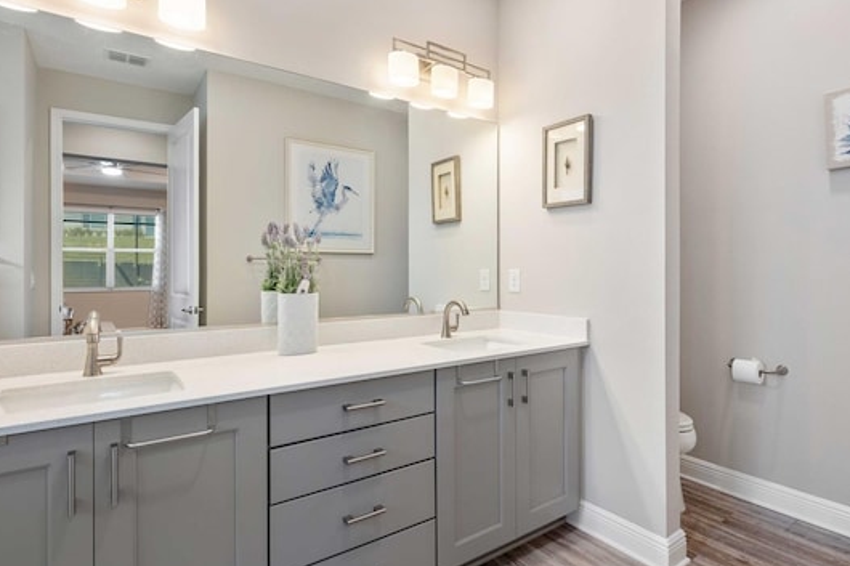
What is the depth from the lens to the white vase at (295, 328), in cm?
177.8
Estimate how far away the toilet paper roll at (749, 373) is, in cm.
234.6
